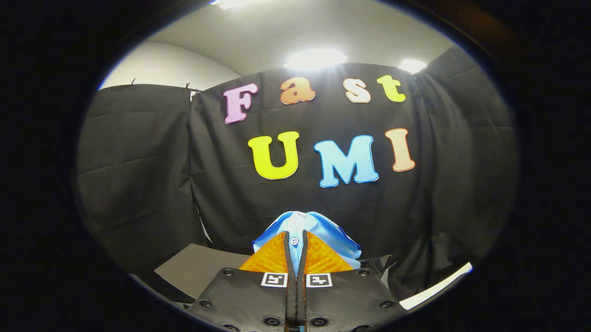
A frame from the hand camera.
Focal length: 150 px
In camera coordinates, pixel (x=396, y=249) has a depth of 84.8 cm.
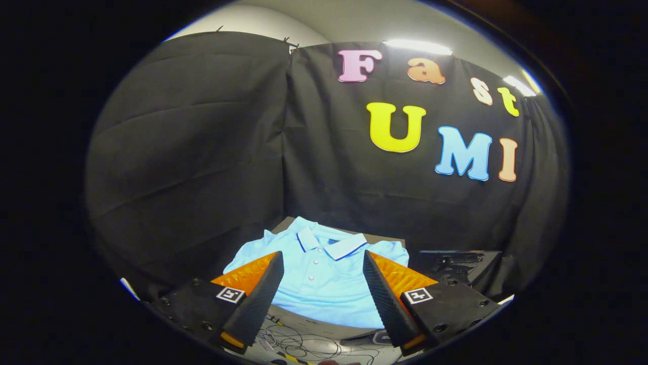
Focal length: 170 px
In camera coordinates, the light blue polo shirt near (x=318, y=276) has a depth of 29.3 cm.
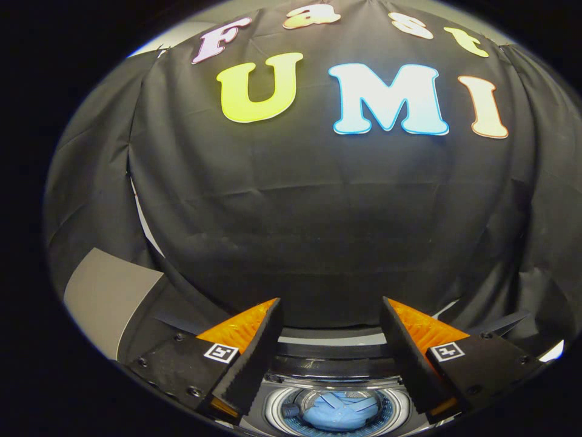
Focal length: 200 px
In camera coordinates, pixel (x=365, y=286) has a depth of 73.4 cm.
